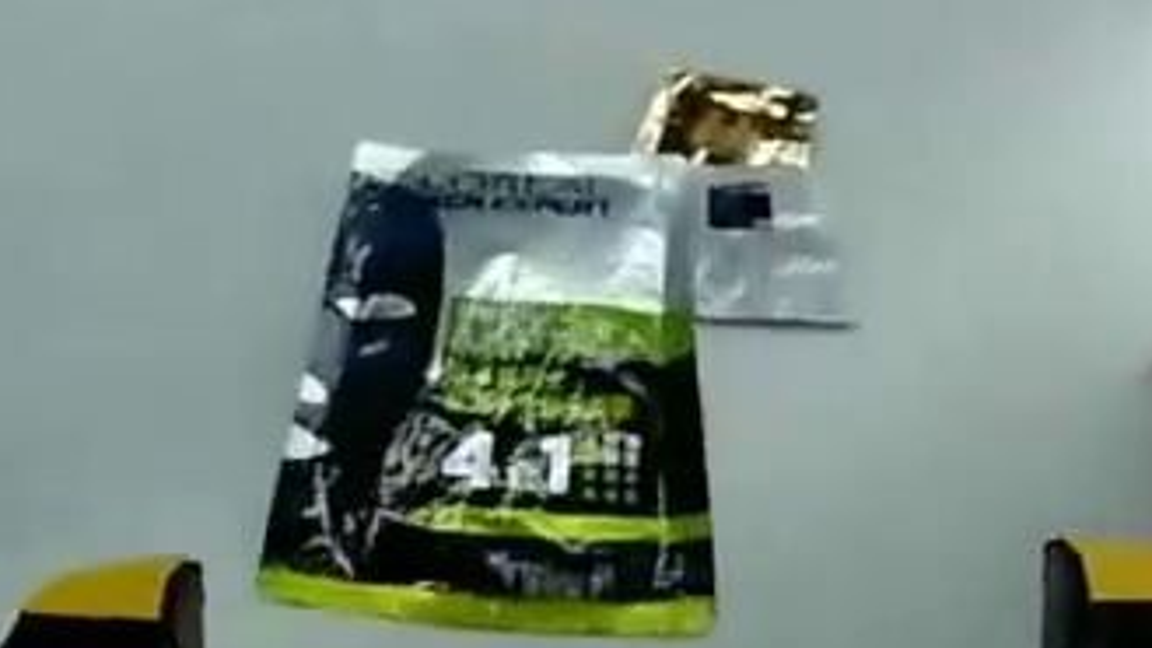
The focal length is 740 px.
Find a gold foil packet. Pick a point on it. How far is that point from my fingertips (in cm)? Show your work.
Where the fingertips would meet: pixel (601, 502), depth ≈ 12.4 cm
Gold foil packet: pixel (709, 120), depth ≈ 28.0 cm
Forward = object depth - fingertip depth = 28.0 - 12.4 = 15.6 cm
Right of the fingertips ≈ 3.8 cm
Down from the fingertips ≈ -8.7 cm
Straight-line distance = √(forward² + right² + down²) = √(15.6² + 3.8² + (-8.7)²) = 18.3 cm
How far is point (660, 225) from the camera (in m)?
0.25
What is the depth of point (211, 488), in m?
0.18
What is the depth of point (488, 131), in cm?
27.5
